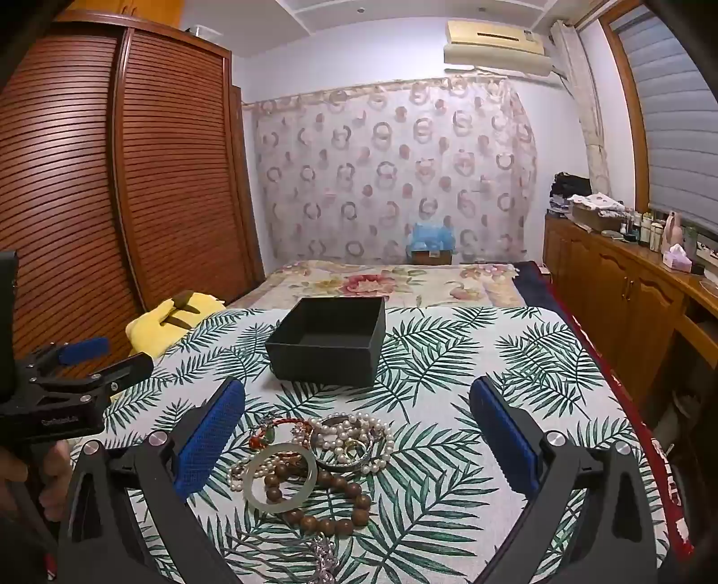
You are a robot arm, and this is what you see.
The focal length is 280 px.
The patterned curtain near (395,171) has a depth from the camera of 6.4 feet.
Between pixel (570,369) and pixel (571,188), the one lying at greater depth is pixel (571,188).
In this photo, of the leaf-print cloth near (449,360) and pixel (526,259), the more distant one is pixel (526,259).
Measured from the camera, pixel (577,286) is 4.5 feet away.
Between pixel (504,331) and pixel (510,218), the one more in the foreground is pixel (504,331).
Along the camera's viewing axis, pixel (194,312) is 2.4 feet out.
